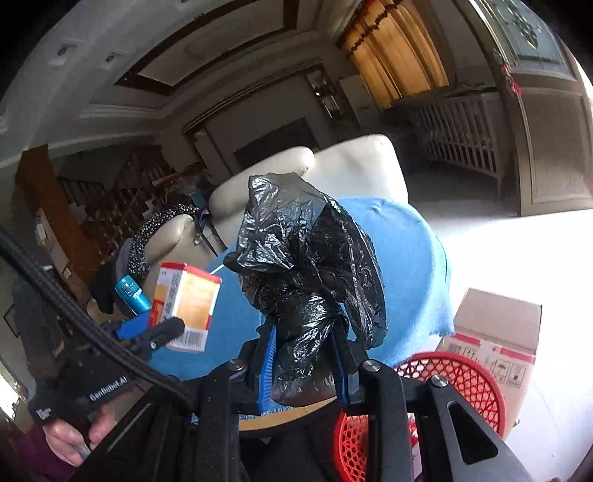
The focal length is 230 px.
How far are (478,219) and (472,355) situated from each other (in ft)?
4.494

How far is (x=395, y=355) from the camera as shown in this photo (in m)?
0.266

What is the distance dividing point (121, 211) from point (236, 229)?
9.652ft

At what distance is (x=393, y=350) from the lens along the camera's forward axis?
0.273 m

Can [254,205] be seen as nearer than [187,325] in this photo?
Yes

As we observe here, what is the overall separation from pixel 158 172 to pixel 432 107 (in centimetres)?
487.9

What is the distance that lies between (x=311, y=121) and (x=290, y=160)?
4.110m

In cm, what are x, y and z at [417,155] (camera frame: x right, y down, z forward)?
(144.3, -130.6, 233.3)

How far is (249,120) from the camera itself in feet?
13.388

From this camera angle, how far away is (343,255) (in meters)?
0.114

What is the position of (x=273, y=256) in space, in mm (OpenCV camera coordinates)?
(-14, -3, 114)

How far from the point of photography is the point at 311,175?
92.3 cm

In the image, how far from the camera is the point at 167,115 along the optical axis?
134.24 inches

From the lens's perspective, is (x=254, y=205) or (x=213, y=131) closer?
(x=254, y=205)

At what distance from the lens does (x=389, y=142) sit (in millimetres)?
879

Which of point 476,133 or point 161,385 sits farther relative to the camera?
point 476,133

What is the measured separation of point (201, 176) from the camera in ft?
12.820

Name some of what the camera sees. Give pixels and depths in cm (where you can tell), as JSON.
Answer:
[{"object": "crumpled black plastic bag", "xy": [308, 251], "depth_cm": 11.5}, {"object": "red basket", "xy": [478, 390]}, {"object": "cardboard box", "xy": [496, 333]}]
